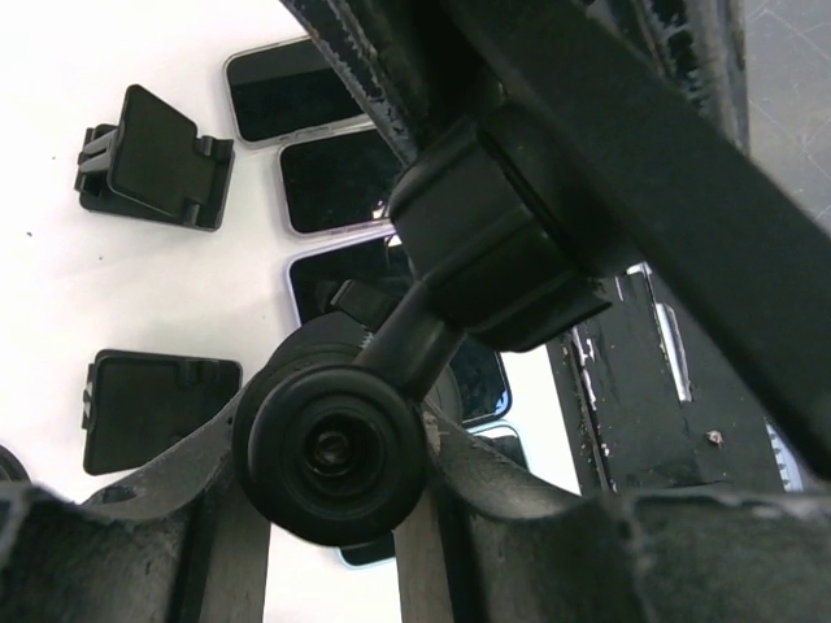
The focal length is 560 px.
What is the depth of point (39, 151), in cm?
45.0
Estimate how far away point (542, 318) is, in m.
0.070
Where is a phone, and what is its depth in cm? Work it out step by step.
Pixel: (291, 96)
Edges: (282, 43), (302, 133)
Size in the image = √((302 − 282)² + (133 − 43)²) = 92 px
Real size ≈ 7.4 cm
Distance from the camera = focal length × real size ÷ size in the image = 560 × 7.4 ÷ 92 = 45.0 cm
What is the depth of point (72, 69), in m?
0.452
